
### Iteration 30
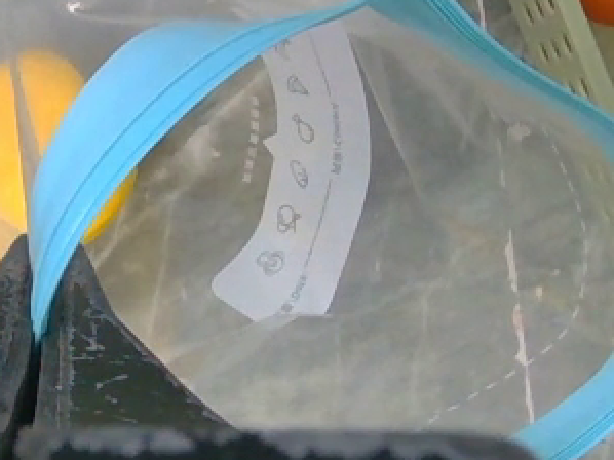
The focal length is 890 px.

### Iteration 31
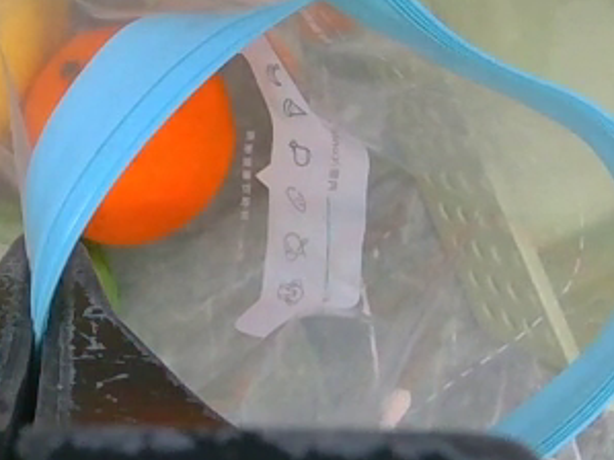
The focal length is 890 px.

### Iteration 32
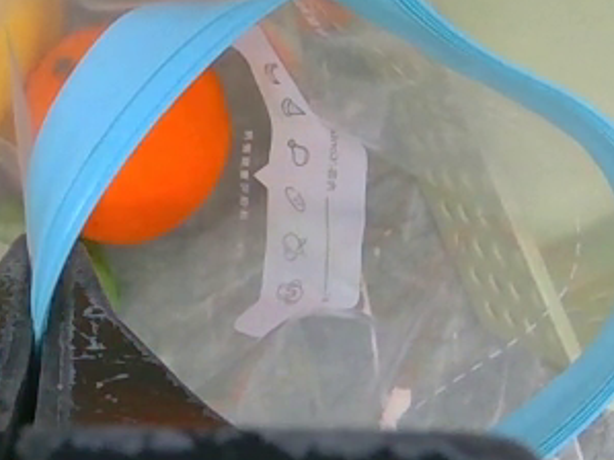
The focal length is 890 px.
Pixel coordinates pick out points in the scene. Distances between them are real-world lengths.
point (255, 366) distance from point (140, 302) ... 57 millimetres
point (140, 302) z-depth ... 358 millimetres
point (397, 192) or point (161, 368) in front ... Point (161, 368)
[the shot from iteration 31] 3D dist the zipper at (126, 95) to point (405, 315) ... 309 millimetres
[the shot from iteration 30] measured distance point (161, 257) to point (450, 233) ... 112 millimetres
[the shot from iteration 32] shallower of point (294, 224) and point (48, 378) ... Point (48, 378)
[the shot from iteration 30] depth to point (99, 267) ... 360 millimetres
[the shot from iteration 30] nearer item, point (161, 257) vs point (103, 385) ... Point (103, 385)
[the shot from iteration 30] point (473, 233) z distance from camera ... 361 millimetres
